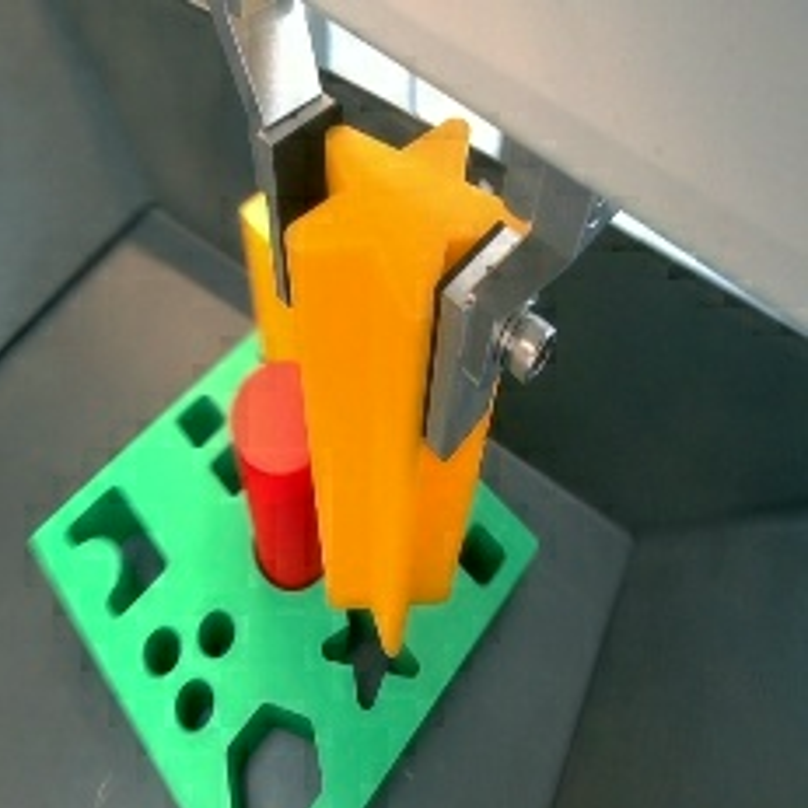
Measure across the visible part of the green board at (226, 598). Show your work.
Actual size ≈ 23.7 cm
Endpoints: (77, 497), (415, 728)
Apparent size = √((415 − 77)² + (728 − 497)²) = 409 px
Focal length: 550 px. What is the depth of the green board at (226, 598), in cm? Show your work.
Depth = focal length × actual size ÷ apparent size = 550 × 23.7 ÷ 409 = 31.9 cm
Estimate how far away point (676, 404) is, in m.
0.337
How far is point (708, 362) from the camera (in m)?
0.314
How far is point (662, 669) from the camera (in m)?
0.330
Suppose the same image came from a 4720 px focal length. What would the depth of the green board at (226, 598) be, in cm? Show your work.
Depth = focal length × actual size ÷ apparent size = 4720 × 23.7 ÷ 409 = 273.5 cm
